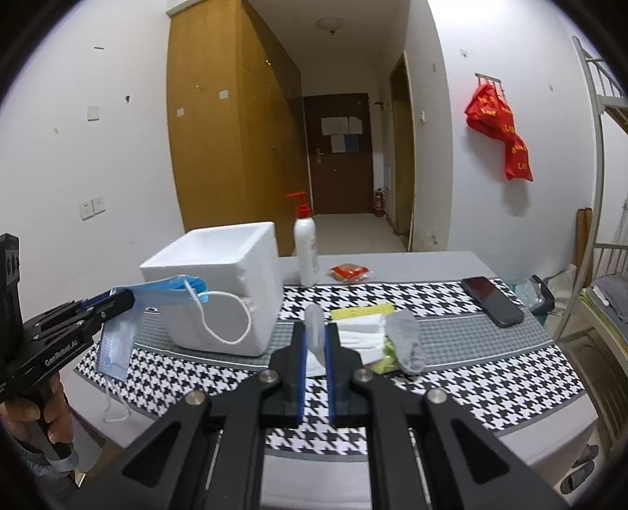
1. What is the depth value of the spot at pixel <267, 250> (cm)? Just the number.
38
2. What is the depth value of the spot at pixel <378, 452> (cm)? Just the number.
4
3. What is the depth value of the spot at pixel <444, 168> (cm)? Just the number.
126
4. What is the depth value of the spot at pixel <221, 401> (cm)? Just the number.
7
5. What is the depth value of the spot at pixel <114, 271> (cm)? Just the number.
98
